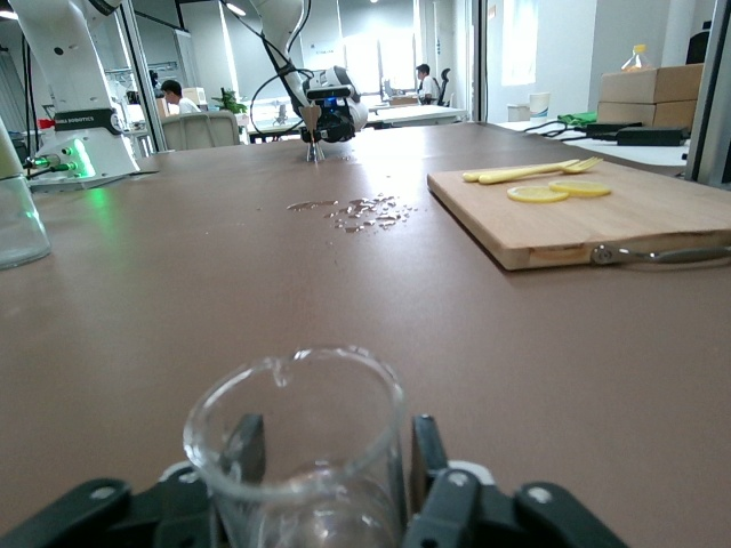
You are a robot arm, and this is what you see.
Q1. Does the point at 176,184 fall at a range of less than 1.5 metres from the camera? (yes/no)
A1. yes

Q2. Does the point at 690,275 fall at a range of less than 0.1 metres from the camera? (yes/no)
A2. no

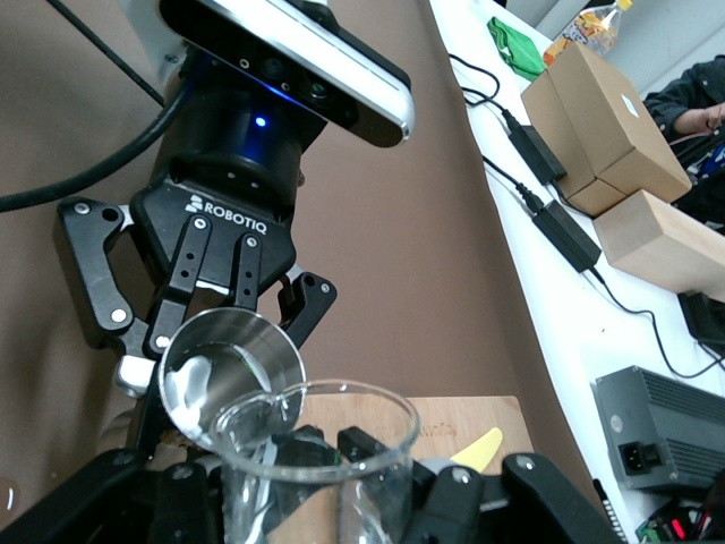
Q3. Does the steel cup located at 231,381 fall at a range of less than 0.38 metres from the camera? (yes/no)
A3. yes

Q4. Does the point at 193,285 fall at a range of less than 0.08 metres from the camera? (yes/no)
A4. no

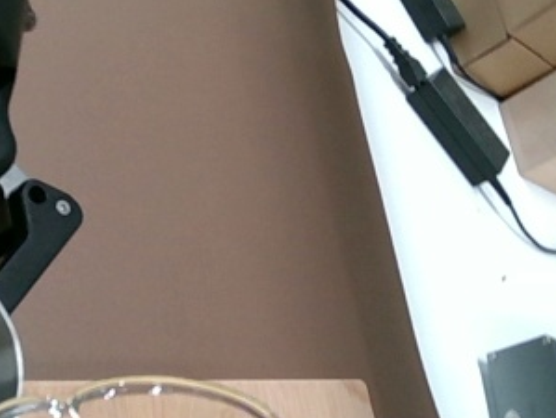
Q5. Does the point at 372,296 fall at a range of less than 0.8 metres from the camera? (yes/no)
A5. yes

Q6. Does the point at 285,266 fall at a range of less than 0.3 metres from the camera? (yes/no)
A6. no

